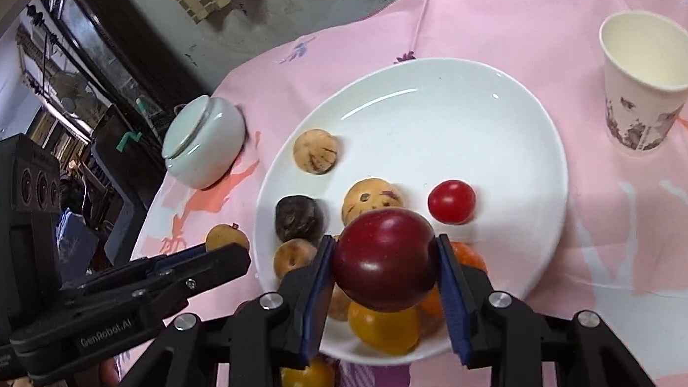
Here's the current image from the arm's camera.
1. Estimate the dark red fruit at (x=386, y=253)'s real width, not how big it looks in the image. Report lengths in m. A rough figure will do.
0.04
2. please estimate depth for the white plate
Report lengths in m. A rough figure will do.
0.27
3. What's the depth to the paper cup? Report lengths in m. A rough figure will do.
0.12
